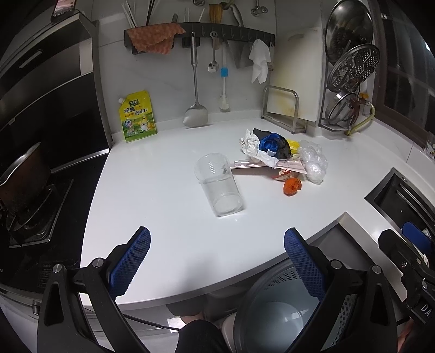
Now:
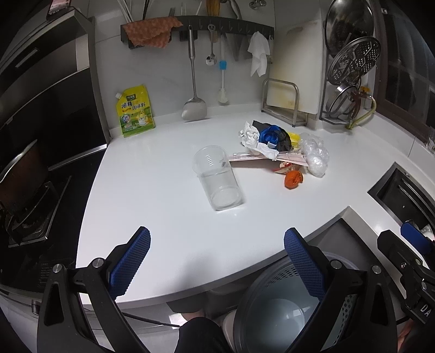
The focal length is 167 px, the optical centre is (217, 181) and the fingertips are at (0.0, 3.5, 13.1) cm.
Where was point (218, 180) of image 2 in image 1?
[220, 187]
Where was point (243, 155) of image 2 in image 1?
[243, 163]
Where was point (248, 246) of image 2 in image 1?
[247, 250]
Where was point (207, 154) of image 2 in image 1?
[209, 161]
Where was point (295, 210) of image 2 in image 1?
[293, 215]
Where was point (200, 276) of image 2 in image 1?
[200, 278]
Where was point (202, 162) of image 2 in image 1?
[205, 169]
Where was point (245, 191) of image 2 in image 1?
[245, 197]
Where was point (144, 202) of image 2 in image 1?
[147, 206]
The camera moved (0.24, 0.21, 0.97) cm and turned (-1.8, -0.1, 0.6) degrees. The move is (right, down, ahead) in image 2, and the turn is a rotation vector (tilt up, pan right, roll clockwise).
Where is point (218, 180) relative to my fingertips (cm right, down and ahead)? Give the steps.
Same point in image 1: (220, 187)
Lens distortion: small
With the camera's turn undone = (220, 187) rotated by (1.8, 0.1, -0.6) degrees = (220, 182)
Shift in x = 220 - 218 = 2 px, too small to triangulate
Depth by eye: about 26.8 cm
Right of the camera = (x - centre x) * depth / focal length = (218 - 217) * 26.8 / 167 = 0.2 cm
Down from the camera = (y - centre y) * depth / focal length = (180 - 181) * 26.8 / 167 = -0.2 cm
From the fingertips = (right, down, depth) - fingertips = (0.2, -0.2, 26.8) - (0.0, 3.5, 13.1) = (0.2, -3.7, 13.7) cm
Would the fingertips close on that exact spot? no
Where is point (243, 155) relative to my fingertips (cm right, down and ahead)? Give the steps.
Same point in image 1: (243, 163)
Lens distortion: small
With the camera's turn undone = (243, 163) rotated by (1.8, 0.1, -0.6) degrees = (243, 157)
Shift in y = 157 - 155 = 2 px, too small to triangulate
Depth by eye: about 33.1 cm
Right of the camera = (x - centre x) * depth / focal length = (243 - 217) * 33.1 / 167 = 5.2 cm
Down from the camera = (y - centre y) * depth / focal length = (155 - 181) * 33.1 / 167 = -5.2 cm
From the fingertips = (right, down, depth) - fingertips = (5.2, -5.2, 33.1) - (0.0, 3.5, 13.1) = (5.2, -8.7, 20.0) cm
Would the fingertips close on that exact spot? no
